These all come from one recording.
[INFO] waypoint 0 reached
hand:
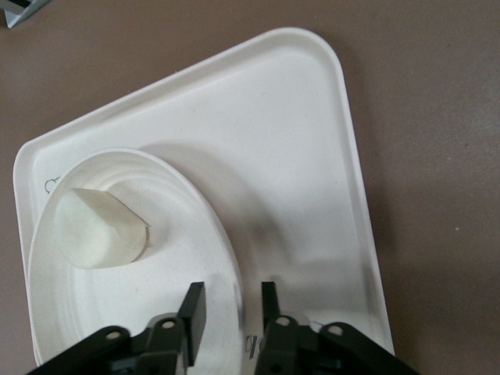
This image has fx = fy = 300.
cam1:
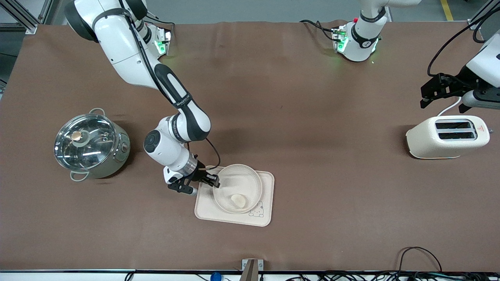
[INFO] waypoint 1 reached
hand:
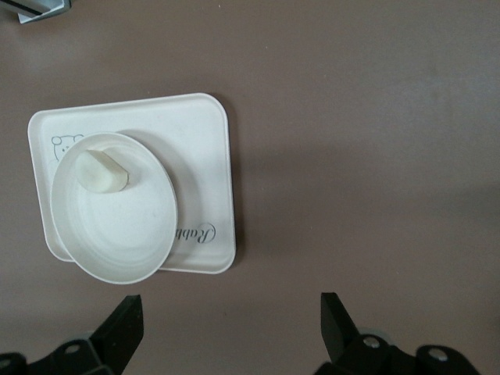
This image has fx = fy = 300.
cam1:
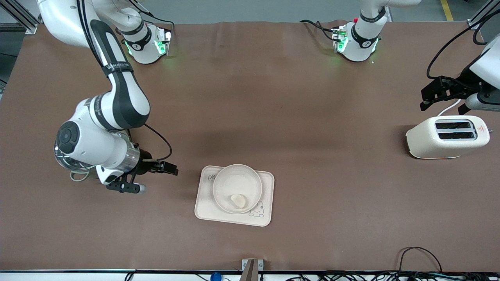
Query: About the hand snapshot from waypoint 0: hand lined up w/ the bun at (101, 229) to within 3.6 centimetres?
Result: no
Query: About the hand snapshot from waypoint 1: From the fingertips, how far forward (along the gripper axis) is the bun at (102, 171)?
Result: about 21.3 centimetres
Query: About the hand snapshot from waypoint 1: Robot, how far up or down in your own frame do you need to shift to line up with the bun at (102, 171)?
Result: 5.6 centimetres up
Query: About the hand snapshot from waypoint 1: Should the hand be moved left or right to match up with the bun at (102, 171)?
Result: left
